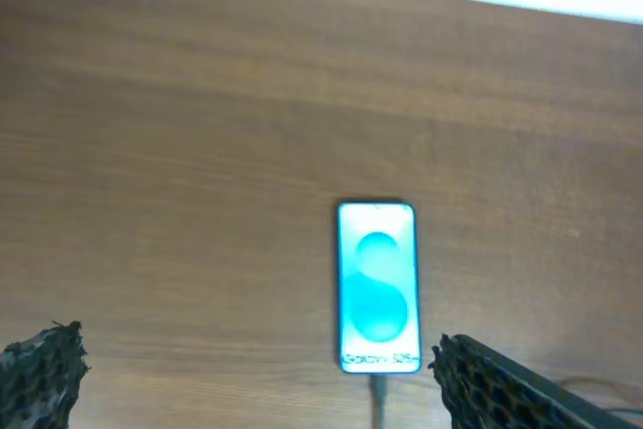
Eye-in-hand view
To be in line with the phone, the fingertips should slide 4.1 inches right.
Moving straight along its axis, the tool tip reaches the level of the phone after 8.5 inches.
